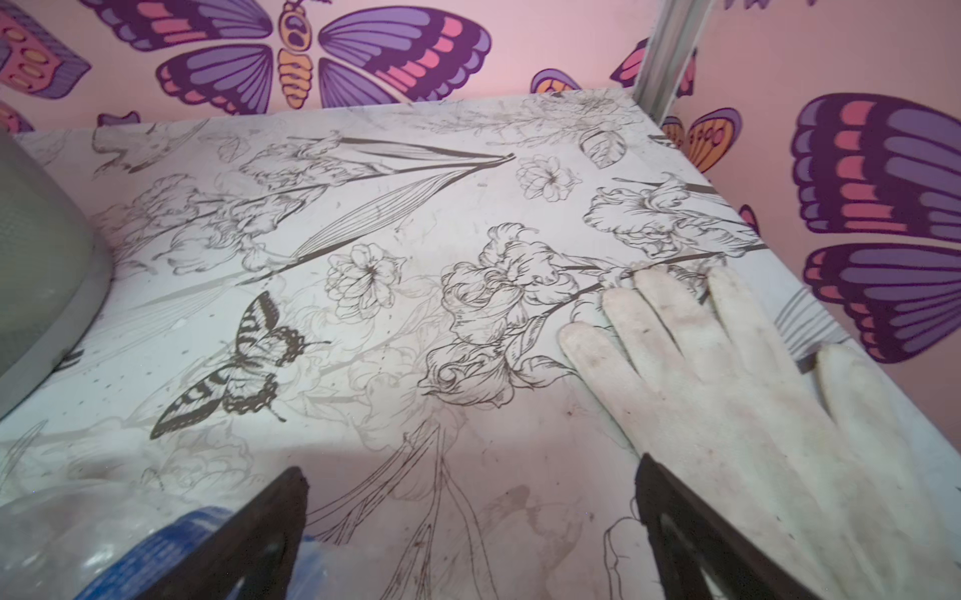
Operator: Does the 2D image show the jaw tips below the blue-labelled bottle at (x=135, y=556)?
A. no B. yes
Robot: A
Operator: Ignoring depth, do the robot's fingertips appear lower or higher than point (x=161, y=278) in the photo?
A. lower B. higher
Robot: A
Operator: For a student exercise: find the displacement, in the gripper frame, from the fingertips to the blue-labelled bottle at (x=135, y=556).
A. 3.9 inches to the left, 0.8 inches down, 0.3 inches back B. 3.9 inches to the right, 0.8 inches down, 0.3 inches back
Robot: A
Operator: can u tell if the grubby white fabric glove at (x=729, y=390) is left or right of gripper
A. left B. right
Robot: B
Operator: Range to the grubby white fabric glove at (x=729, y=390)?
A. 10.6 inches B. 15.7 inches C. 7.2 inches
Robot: C
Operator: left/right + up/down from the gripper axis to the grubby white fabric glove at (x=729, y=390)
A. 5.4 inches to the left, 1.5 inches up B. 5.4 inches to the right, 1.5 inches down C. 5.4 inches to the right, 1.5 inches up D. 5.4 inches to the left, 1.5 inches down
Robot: B
